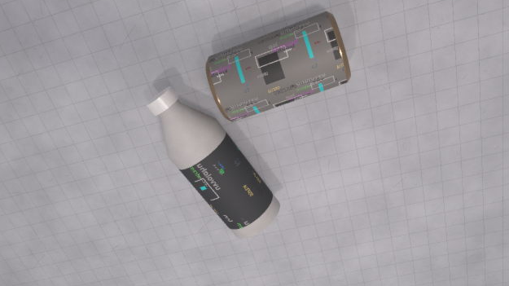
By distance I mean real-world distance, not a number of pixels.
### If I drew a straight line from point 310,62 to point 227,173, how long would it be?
137 mm

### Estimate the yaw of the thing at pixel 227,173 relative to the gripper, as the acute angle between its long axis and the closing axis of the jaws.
54°

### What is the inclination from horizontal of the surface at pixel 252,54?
51°

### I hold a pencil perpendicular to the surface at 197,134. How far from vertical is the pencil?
43°

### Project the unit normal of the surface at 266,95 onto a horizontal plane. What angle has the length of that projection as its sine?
20°

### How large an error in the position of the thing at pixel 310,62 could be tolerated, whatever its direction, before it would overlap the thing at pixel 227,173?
14 mm

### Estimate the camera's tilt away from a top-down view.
25°

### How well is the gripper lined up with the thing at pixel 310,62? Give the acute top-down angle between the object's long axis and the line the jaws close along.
23°

